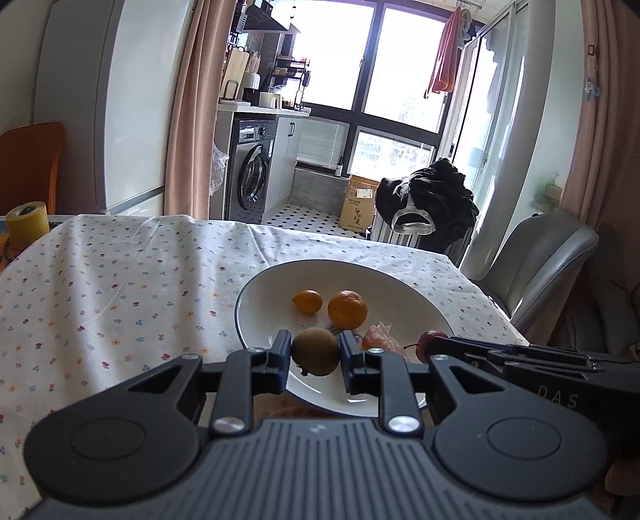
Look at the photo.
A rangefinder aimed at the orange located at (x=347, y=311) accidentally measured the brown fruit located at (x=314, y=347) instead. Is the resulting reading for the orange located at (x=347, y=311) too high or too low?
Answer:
too low
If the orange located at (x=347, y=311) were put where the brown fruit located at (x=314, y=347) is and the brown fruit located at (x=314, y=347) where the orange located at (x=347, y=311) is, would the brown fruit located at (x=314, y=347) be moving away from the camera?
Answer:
yes
